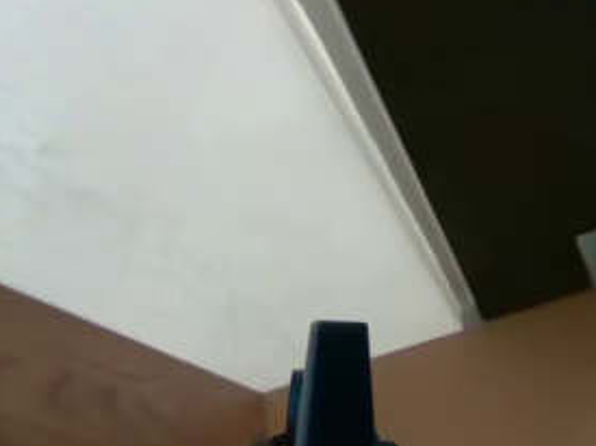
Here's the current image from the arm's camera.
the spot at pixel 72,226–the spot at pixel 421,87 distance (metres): 0.317
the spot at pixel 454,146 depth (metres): 0.694
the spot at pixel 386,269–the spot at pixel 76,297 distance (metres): 0.340
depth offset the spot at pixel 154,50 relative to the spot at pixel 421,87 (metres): -0.170
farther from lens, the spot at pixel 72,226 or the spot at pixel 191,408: spot at pixel 191,408
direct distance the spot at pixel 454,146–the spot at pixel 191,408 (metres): 0.507
